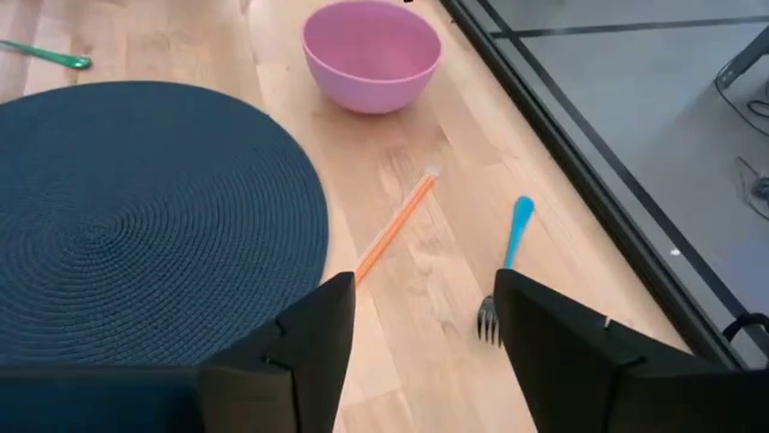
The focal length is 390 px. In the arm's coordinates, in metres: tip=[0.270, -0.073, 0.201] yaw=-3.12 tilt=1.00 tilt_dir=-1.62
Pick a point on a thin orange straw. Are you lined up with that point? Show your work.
Thin orange straw: at (394, 226)
Going straight down, the gripper lands at: (372, 417)
Gap right in the picture ≈ 0.018 m
Gap up in the picture ≈ 0.163 m
Picture right, in the arm's axes = (cos(yaw), sin(yaw)) = (cos(-3.12), sin(-3.12)) = (-1.000, -0.022)
Picture up, in the arm's axes = (-sin(yaw), cos(yaw)) = (0.022, -1.000)
Move = gap right · picture right + gap up · picture up = 0.018 · (-1.000, -0.022) + 0.163 · (0.022, -1.000) = (-0.014, -0.163) m
Target = tip + move = (0.270, -0.073) + (-0.014, -0.163) = (0.256, -0.236) m
Length of the move = √((-0.014)² + (-0.163)²) = 0.164 m
Lined up (within 0.02 m)? 0.164 ≥ 0.02, so no
